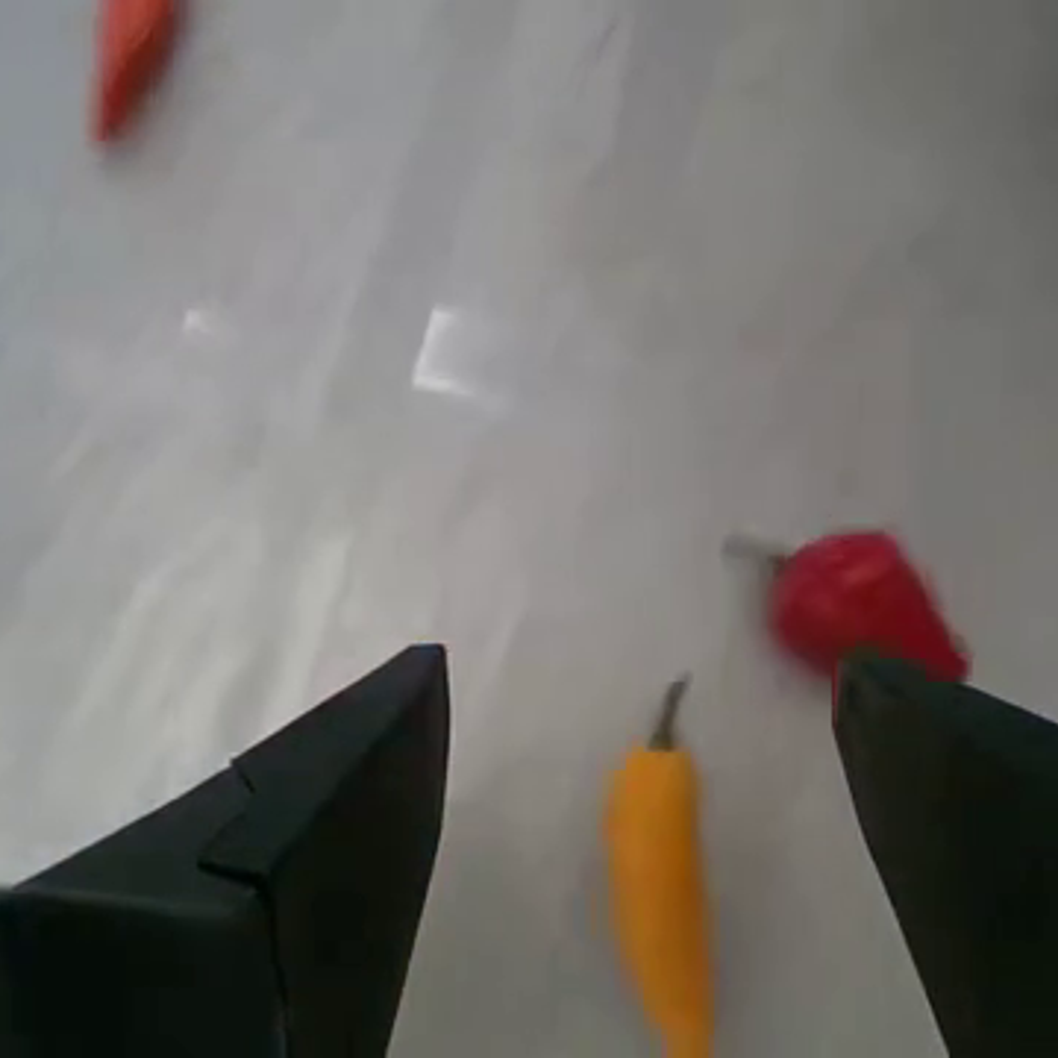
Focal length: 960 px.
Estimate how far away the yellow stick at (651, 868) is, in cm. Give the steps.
Actual size: about 1.6 cm
Edges: (609, 872), (702, 865)
Apparent size = sqrt((702 - 609)^2 + (872 - 865)^2) = 93 px
Depth = focal length * actual size / apparent size = 960 * 1.6 / 93 = 16.5 cm
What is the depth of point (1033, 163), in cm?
24.1
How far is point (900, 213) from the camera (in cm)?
23.0
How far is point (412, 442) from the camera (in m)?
0.195
